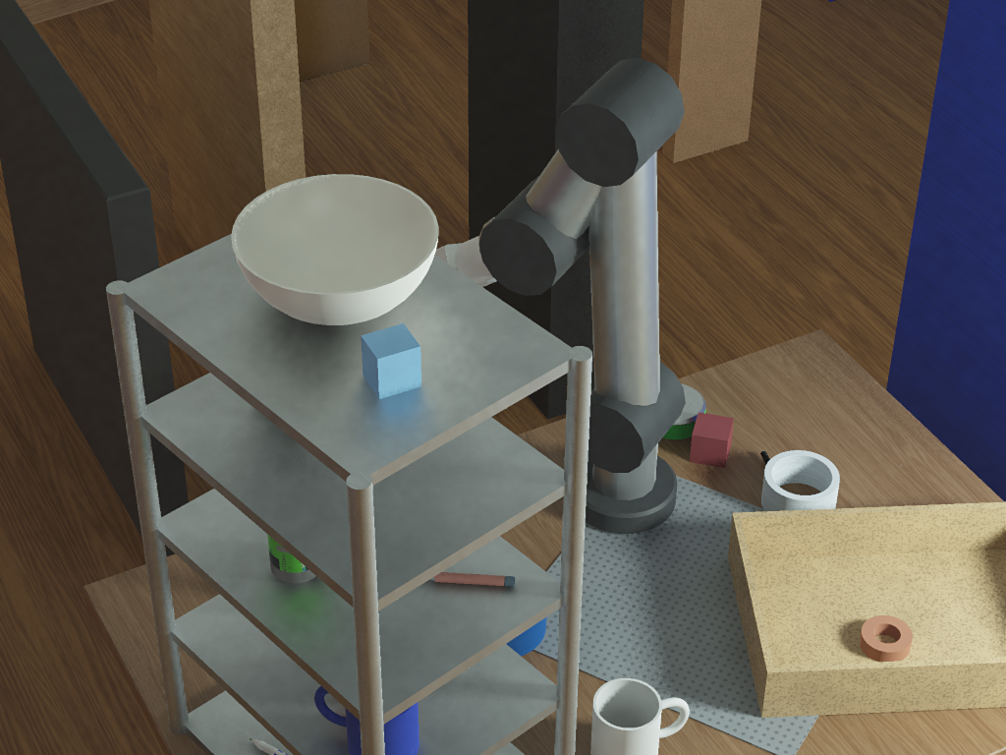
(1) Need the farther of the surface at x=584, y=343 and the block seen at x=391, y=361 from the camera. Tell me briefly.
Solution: I'd go with the surface at x=584, y=343.
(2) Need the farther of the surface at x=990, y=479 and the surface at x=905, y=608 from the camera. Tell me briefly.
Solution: I'd go with the surface at x=990, y=479.
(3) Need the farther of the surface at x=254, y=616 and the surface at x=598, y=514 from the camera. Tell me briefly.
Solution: I'd go with the surface at x=598, y=514.
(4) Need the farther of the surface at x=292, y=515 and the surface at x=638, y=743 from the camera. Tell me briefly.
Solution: I'd go with the surface at x=638, y=743.
